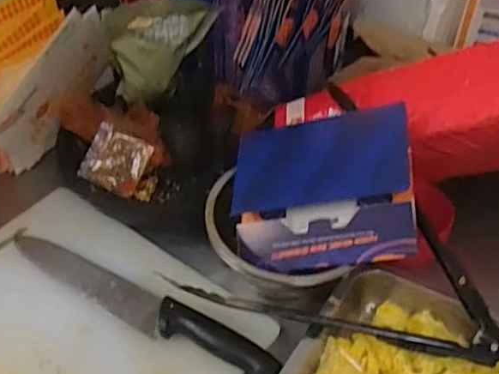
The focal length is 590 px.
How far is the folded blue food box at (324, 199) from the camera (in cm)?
58.9
